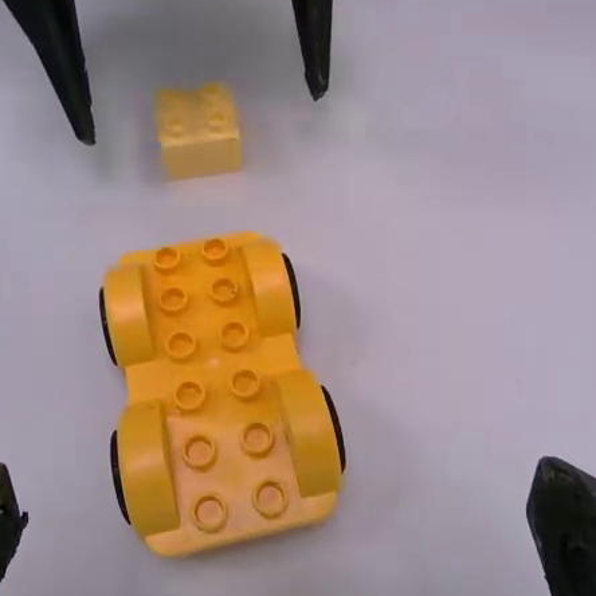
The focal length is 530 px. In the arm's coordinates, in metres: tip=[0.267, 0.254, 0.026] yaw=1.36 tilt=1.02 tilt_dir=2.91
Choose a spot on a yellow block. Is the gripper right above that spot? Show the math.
Yellow block: at (228, 440)
Going straight down, the gripper lands at: (269, 532)
Offset right in the picture ≈ -0.011 m
Offset up in the picture ≈ 0.023 m
Picture right, in the arm's axes = (cos(yaw), sin(yaw)) = (cos(1.36), sin(1.36)) = (0.209, 0.978)
Picture up, in the arm's axes = (-sin(yaw), cos(yaw)) = (-0.978, 0.209)
Move = offset right × picture right + offset up × picture up = -0.011 × (0.209, 0.978) + 0.023 × (-0.978, 0.209) = (-0.025, -0.006) m
New position = tip + move = (0.267, 0.254) + (-0.025, -0.006) = (0.242, 0.248) m
Distance to move = √((-0.025)² + (-0.006)²) = 0.026 m
Lined up (within 0.02 m)? 0.026 ≥ 0.02, so no
